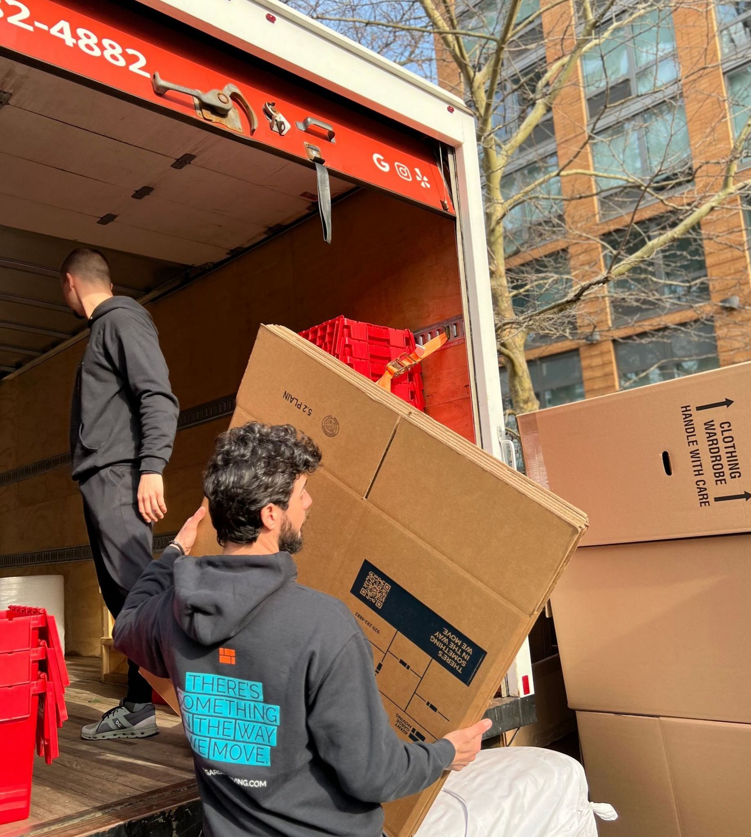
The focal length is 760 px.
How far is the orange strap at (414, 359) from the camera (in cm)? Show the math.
Edge pixels: (380, 387), (443, 332)
Physical span ≈ 32.2 cm
Span in pixels = √((443 − 380)² + (387 − 332)²) = 84 px
Distance = focal length × physical span / span in pixels = 760 × 32.2 / 84 = 291.3 cm
